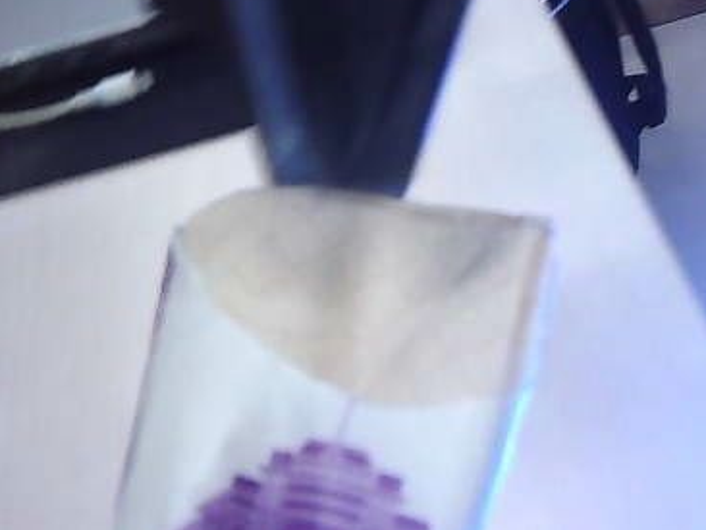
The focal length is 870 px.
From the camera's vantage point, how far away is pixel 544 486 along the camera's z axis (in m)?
0.253

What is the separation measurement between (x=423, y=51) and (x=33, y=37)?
33.1cm

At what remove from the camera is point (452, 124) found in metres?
0.339

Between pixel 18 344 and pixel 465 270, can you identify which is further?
pixel 18 344

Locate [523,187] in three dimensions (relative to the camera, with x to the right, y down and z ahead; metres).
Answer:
(0.062, -0.028, 0.314)

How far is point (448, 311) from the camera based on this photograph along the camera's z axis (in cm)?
9.5

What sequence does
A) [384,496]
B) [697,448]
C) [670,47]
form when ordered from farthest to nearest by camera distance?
[670,47]
[697,448]
[384,496]

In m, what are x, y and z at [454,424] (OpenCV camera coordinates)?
(0.010, 0.016, 0.088)

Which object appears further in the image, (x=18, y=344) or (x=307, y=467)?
(x=18, y=344)

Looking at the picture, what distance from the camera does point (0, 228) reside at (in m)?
0.353

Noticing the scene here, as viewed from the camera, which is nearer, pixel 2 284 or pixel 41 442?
pixel 41 442

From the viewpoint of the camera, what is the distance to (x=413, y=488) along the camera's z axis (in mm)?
84

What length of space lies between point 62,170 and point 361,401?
0.304 m

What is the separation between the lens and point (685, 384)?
10.32 inches

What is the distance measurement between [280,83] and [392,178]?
22 millimetres

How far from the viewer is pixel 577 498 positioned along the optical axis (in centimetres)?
24.9

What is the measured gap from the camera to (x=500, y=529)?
9.78 inches

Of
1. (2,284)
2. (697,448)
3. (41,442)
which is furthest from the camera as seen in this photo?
(2,284)

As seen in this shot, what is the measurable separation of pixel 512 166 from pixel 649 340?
8.4cm

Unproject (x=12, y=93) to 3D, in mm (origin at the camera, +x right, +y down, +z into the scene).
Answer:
(-150, -76, 389)

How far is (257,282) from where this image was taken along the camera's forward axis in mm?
94

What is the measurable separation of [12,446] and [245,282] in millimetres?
232

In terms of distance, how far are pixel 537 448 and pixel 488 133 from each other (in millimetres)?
128
